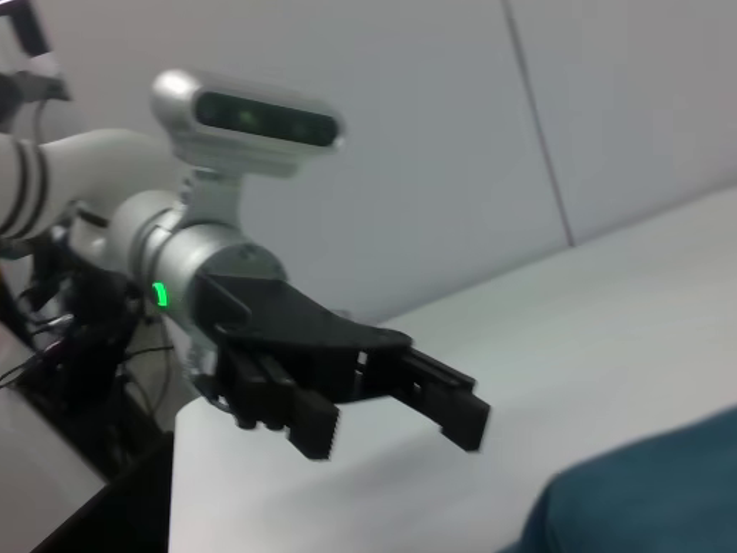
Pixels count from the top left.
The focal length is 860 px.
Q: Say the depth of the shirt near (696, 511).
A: Maybe 0.359 m.
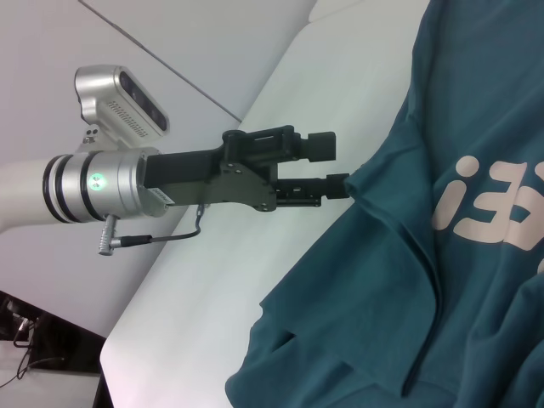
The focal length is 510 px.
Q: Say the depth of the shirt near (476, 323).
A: Maybe 0.269 m.
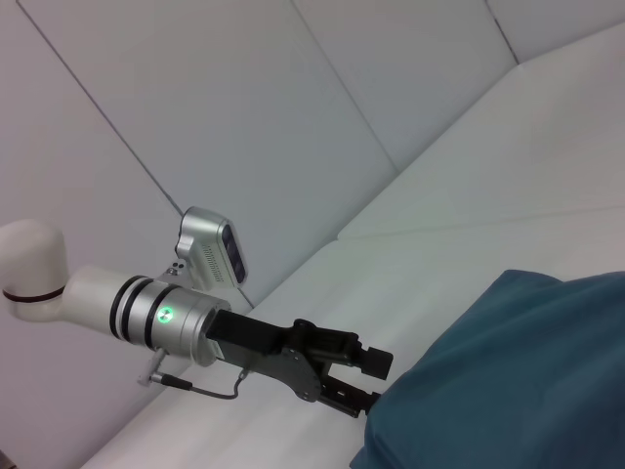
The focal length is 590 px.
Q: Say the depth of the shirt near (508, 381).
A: Maybe 0.433 m.
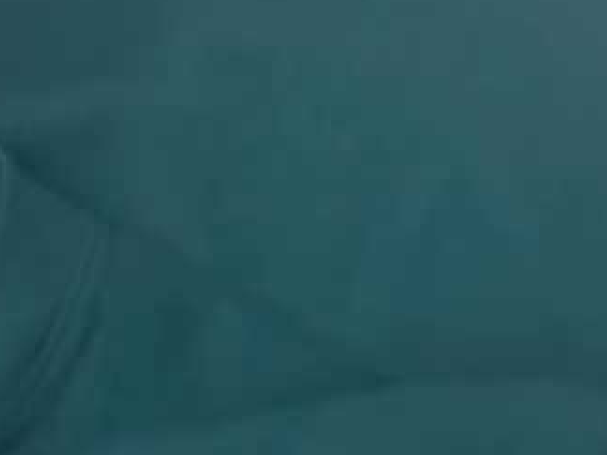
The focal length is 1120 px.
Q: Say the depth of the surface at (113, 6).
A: Maybe 0.360 m.
